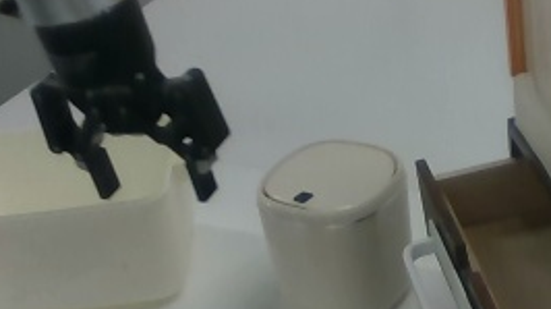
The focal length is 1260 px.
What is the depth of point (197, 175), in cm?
93.5
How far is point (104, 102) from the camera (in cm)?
92.0
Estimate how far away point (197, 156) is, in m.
0.922
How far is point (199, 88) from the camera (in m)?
0.898
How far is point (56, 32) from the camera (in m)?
0.869
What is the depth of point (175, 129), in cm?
92.0
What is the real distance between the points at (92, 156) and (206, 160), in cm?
10.0
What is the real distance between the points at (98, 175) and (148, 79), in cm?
11.5
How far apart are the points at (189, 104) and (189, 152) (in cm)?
4.3
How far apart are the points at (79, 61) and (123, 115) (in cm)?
5.7
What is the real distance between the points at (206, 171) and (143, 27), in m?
0.114
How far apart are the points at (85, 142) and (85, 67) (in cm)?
8.9
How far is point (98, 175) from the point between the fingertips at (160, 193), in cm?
5.0
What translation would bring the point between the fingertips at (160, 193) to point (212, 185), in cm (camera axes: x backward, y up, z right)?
3.6, 0.5, 4.4
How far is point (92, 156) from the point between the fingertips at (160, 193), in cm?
5.9
